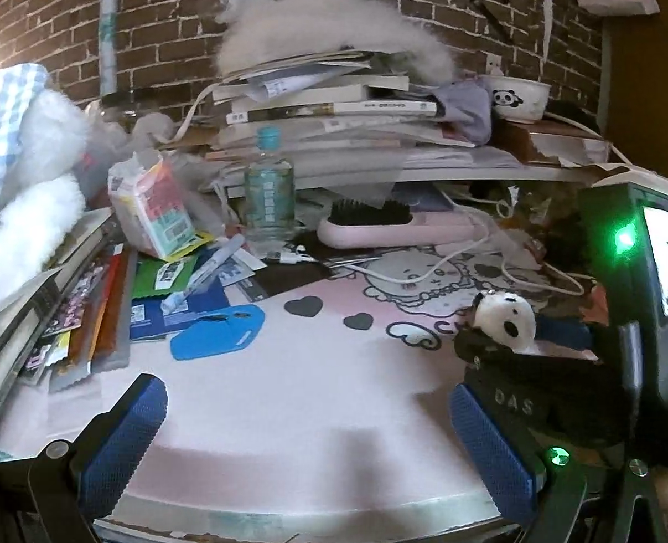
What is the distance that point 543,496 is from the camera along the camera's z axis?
0.175ft

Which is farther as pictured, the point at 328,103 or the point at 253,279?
the point at 328,103

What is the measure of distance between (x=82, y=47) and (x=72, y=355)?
2.471 feet

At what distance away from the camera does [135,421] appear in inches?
3.07

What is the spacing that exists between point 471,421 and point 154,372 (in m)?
0.18

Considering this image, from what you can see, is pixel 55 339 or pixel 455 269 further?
pixel 455 269

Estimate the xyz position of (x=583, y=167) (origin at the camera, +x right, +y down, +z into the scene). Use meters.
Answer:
(0.349, -0.145, 0.364)

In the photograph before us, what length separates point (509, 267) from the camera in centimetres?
32.9

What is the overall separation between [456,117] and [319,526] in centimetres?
44.0

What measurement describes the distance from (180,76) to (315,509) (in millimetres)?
738

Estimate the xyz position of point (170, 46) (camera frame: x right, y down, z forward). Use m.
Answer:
(-0.321, -0.468, 0.528)

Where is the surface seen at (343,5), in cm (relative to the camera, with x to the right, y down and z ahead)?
(2.5, -40.4, 40.4)

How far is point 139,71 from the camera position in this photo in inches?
21.41

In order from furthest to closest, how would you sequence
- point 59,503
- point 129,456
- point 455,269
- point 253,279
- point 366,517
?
point 455,269 → point 253,279 → point 366,517 → point 129,456 → point 59,503

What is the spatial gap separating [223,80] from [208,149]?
90mm

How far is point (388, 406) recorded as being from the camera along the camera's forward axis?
181 mm

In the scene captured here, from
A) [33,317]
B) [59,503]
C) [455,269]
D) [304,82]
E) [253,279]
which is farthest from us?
[304,82]

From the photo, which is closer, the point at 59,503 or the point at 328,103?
the point at 59,503

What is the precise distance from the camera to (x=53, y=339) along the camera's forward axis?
17.5cm

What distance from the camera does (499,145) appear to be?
1.390 ft

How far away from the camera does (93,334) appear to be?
0.619 ft

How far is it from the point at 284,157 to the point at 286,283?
15.2 centimetres

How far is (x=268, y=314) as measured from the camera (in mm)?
245
